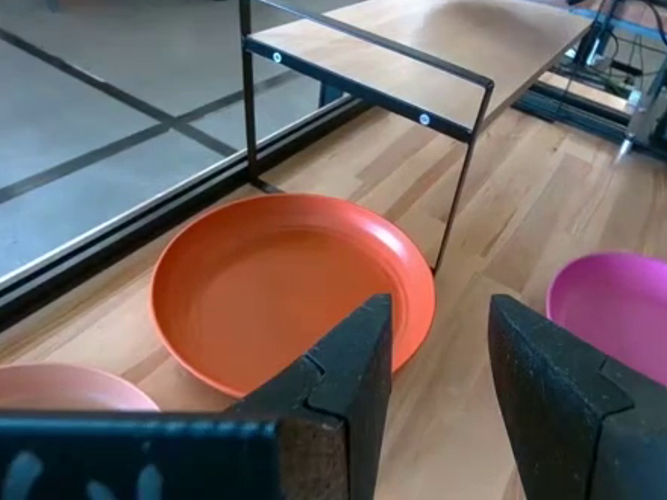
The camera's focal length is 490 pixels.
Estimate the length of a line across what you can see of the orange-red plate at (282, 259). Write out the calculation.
True size ≈ 19.5 cm
Opposite edges: (154, 312), (427, 266)
Size in the image = sqrt((427 - 154)^2 + (312 - 266)^2) = 277 px
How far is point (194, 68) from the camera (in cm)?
262.8
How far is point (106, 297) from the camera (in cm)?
34.9
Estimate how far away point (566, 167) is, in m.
0.62
